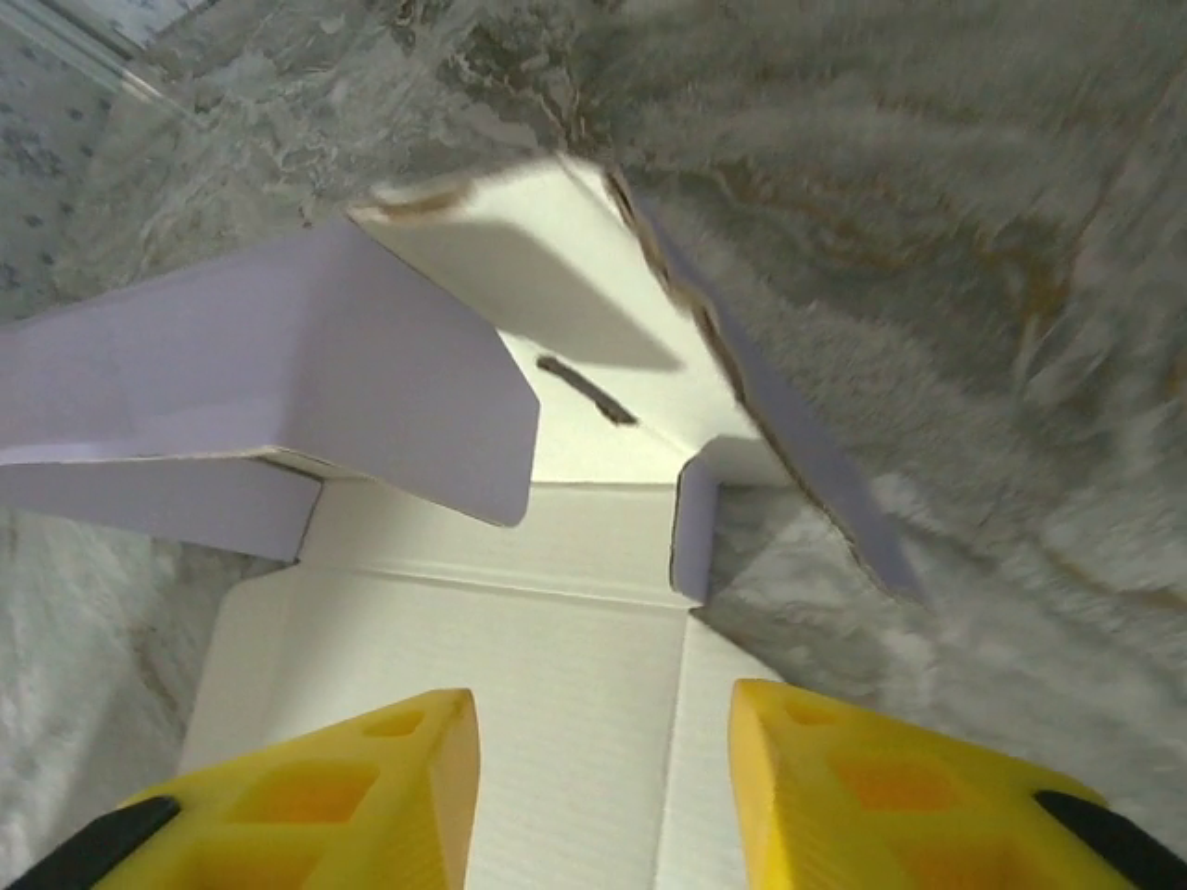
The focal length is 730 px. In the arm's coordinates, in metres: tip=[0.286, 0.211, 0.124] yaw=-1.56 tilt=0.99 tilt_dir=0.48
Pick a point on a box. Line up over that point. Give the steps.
Box: at (496, 547)
Spot straight below the gripper: (863, 730)
Gap right in the image ~ -0.117 m
Gap up in the image ~ 0.064 m
Image right, in the arm's axes = (cos(yaw), sin(yaw)) = (cos(-1.56), sin(-1.56)) = (0.011, -1.000)
Image up, in the arm's axes = (-sin(yaw), cos(yaw)) = (1.000, 0.011)
Move = gap right * image right + gap up * image up = -0.117 * (0.011, -1.000) + 0.064 * (1.000, 0.011) = (0.063, 0.118) m
Goal = tip + move = (0.286, 0.211) + (0.063, 0.118) = (0.349, 0.329) m
Distance to move = sqrt(0.063**2 + 0.118**2) = 0.134 m
Lined up to begin with (within 0.02 m)? 0.134 >= 0.02, so no
